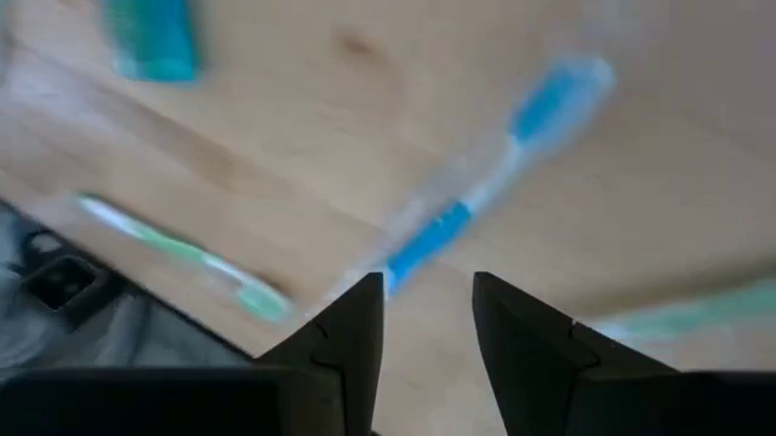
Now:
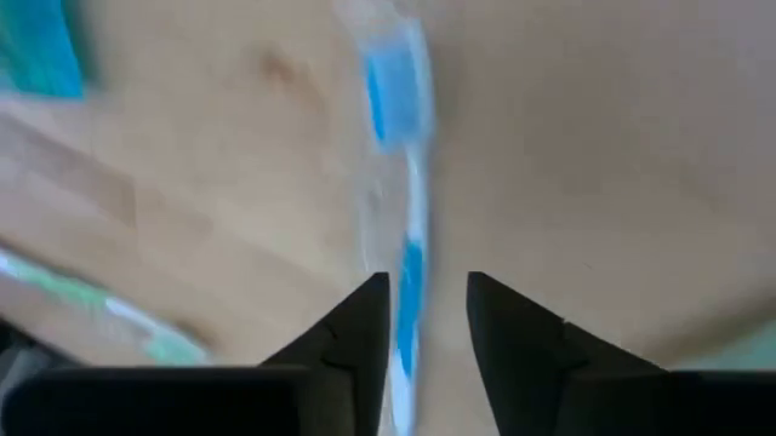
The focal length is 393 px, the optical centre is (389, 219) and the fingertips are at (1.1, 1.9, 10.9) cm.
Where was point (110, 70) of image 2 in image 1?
[215, 57]
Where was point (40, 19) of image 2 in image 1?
[159, 16]
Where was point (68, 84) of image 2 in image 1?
[183, 70]
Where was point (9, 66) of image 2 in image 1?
[134, 52]
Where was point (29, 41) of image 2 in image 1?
[150, 34]
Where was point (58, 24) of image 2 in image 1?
[174, 20]
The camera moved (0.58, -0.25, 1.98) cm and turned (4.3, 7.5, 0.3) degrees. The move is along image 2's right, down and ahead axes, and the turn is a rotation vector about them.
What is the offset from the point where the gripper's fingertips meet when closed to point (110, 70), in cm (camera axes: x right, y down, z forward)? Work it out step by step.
Match in image 1: (215, 57)
Lens distortion: small
Corrected for the turn = (215, 57) rotated by (-4.3, -7.5, -0.3) degrees = (155, 82)
Disparity in x = 155 − 110 = 45 px
Pixels from centre = 155 − 389 = -234 px
Depth = (focal length × move right − pixels from centre × move ahead) / disparity = (393 × 0.58 − (-234) × 1.98) / 45 = (227.94 − (-463.32)) / 45 = 691.26 / 45 = 15.4 cm
Right of the camera ≈ -11.1 cm
Down from the camera ≈ -5.9 cm
From the fingertips = (right, down, depth) − fingertips = (-11.1, -5.9, 15.4) − (1.1, 1.9, 10.9) = (-12.2, -7.8, 4.5) cm
Would the fingertips close on that exact spot? no
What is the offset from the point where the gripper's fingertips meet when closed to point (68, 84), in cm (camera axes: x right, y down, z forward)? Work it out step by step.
Match in image 1: (183, 70)
Lens distortion: small
Corrected for the turn = (183, 70) rotated by (-4.3, -7.5, -0.3) degrees = (118, 94)
Disparity in x = 118 − 68 = 50 px
Pixels from centre = 118 − 389 = -271 px
Depth = (focal length × move right − pixels from centre × move ahead) / disparity = (393 × 0.58 − (-271) × 1.98) / 50 = (227.94 − (-536.58)) / 50 = 764.52 / 50 = 15.3 cm
Right of the camera ≈ -12.7 cm
Down from the camera ≈ -5.4 cm
From the fingertips = (right, down, depth) − fingertips = (-12.7, -5.4, 15.3) − (1.1, 1.9, 10.9) = (-13.8, -7.3, 4.4) cm
Would the fingertips close on that exact spot? no
